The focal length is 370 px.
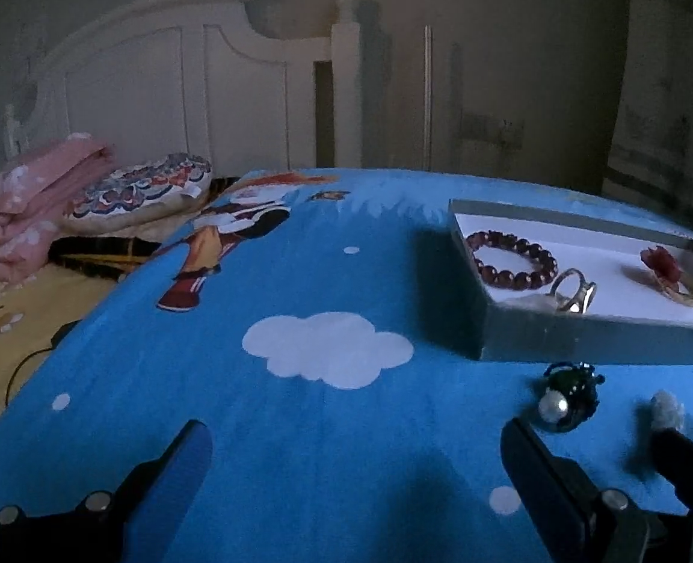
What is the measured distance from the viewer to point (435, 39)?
82.0cm

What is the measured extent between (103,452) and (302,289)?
15.9 centimetres

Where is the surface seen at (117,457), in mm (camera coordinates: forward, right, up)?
(126, -102, -73)

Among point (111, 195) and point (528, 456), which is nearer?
point (528, 456)

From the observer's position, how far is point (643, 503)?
0.09 meters

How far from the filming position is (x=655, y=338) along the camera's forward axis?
0.502 feet

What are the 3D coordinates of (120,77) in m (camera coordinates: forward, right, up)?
(0.911, -0.733, 0.687)

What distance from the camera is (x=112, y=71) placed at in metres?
0.90

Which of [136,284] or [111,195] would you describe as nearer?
[136,284]

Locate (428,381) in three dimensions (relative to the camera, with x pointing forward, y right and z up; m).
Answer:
(0.167, 0.039, -0.046)

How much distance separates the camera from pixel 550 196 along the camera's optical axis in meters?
0.47

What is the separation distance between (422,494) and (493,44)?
3.468ft

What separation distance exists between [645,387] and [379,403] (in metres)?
0.15

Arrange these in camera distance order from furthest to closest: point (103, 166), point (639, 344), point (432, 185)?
point (103, 166)
point (432, 185)
point (639, 344)

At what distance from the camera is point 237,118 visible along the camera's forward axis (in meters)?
0.97

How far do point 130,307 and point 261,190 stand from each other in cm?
24.6

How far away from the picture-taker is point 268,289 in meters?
0.25

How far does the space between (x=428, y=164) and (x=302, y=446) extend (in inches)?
37.55

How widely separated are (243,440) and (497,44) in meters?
1.06

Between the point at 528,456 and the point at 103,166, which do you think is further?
the point at 103,166

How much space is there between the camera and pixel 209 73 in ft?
2.97

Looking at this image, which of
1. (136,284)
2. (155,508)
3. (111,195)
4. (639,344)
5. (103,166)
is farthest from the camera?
(103,166)

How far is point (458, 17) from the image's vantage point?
30.58 inches
